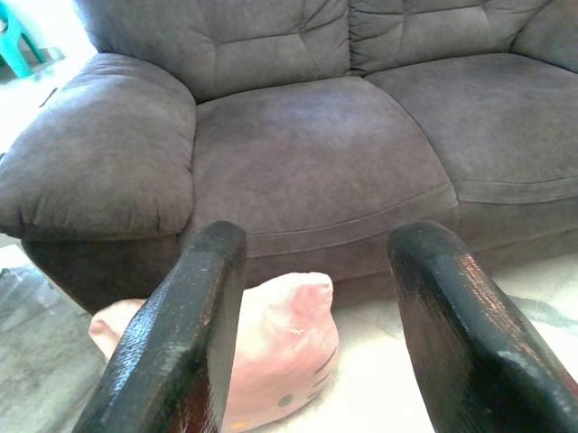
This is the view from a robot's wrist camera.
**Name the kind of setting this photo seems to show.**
A living area with a sofa

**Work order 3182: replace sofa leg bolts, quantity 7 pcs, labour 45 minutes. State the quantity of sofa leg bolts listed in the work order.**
The work order lists 7 pcs of sofa leg bolts.

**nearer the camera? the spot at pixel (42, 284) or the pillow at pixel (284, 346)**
The pillow at pixel (284, 346).

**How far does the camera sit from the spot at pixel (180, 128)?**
Roughly 26.8 inches.

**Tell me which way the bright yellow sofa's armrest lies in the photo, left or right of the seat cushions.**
The sofa is grey-brown, not yellow; an armrest is on the left.

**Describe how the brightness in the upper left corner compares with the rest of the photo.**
The upper left corner is overexposed and much brighter than most of the photo.

